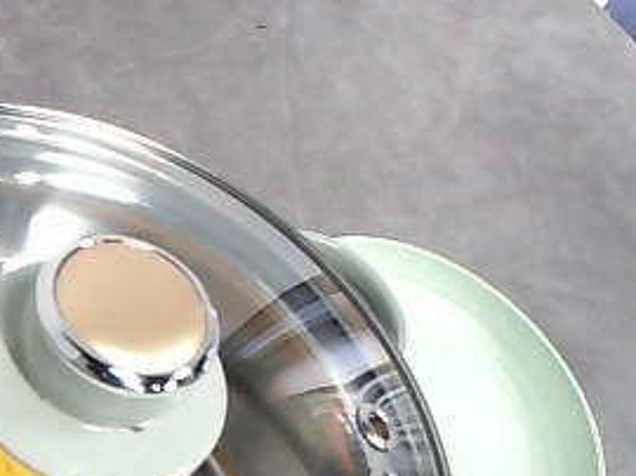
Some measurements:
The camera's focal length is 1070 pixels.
Please compare the point at (5, 173) and the point at (486, 347) and say which is nearer to the camera. Return JSON.
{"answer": "point at (5, 173)"}
how far away is the point at (215, 239) from the camera in this shot
Measure in centimetres. Return JSON.
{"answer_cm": 37.4}
Let me know how far beyond the point at (24, 302) the point at (246, 104) sits along the viewing direction. Measure in centimetres. Return JSON.
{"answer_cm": 38.5}
Of the point at (286, 55) and the point at (620, 53), is the latter farther from the camera? Return JSON.
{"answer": true}
